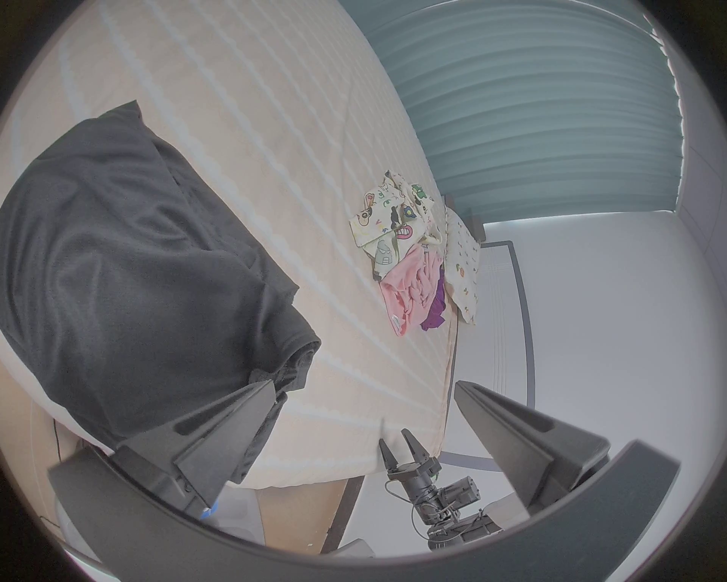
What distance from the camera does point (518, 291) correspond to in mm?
1037

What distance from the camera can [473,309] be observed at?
42.63 inches

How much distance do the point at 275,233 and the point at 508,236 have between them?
1749 millimetres

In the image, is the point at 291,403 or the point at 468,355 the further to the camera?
the point at 468,355

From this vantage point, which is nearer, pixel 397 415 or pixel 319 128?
pixel 319 128

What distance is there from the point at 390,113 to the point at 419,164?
0.302 m

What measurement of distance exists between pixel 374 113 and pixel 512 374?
124.8cm

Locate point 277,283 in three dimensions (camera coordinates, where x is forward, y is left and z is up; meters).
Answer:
(0.194, 0.088, 0.008)

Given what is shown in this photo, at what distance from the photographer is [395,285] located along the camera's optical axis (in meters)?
0.404

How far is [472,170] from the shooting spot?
1261 mm

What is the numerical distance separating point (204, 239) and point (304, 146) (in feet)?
0.710

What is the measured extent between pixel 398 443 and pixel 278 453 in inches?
15.25

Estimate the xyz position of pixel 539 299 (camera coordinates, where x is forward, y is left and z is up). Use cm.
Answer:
(94.9, -107.2, -4.7)

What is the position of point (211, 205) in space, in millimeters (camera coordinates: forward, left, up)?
(140, 135, 76)

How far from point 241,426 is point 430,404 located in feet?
2.643

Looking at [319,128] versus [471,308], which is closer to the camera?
[319,128]

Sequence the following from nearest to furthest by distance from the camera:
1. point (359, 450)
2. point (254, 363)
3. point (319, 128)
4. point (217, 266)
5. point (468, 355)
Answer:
1. point (217, 266)
2. point (254, 363)
3. point (319, 128)
4. point (359, 450)
5. point (468, 355)

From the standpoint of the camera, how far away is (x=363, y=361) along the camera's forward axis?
1.128 ft

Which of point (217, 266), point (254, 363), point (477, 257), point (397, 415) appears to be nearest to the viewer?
point (217, 266)

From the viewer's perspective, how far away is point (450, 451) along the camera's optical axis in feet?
2.396

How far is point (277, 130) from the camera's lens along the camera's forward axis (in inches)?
8.21

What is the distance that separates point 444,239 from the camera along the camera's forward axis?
3.409ft

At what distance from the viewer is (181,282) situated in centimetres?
11.7
